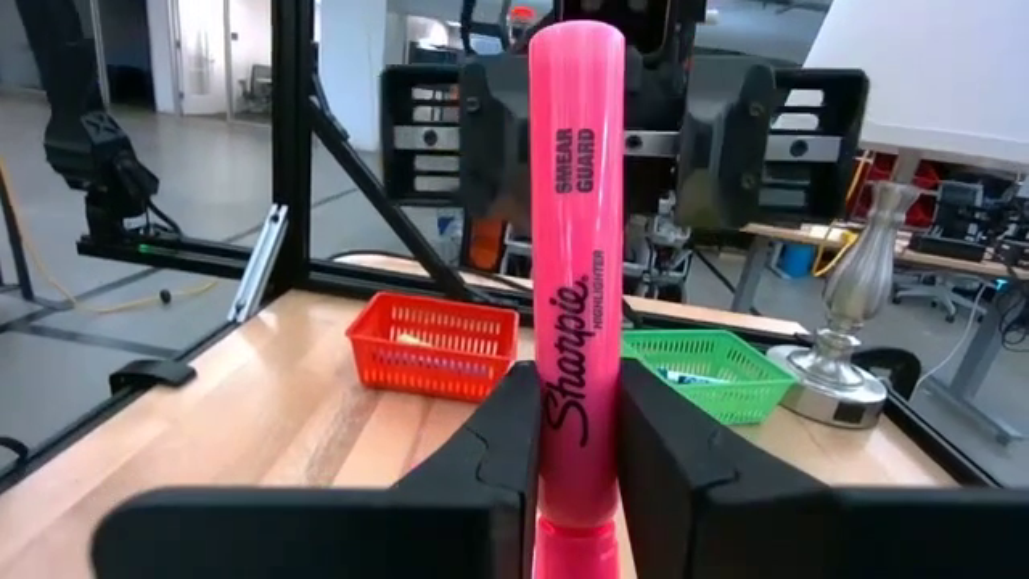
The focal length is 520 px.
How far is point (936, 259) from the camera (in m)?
2.098
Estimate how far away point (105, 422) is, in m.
0.383
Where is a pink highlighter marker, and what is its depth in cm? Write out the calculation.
Position in the image: (576, 50)
Endpoints: (534, 299), (619, 299)
Span in the image = 619 - 534 = 85 px
Actual span: about 1.5 cm
Depth = focal length * actual span / span in the image = 520 * 1.5 / 85 = 9.2 cm
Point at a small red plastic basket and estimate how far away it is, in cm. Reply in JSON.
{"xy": [409, 344], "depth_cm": 45.7}
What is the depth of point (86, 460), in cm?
34.5
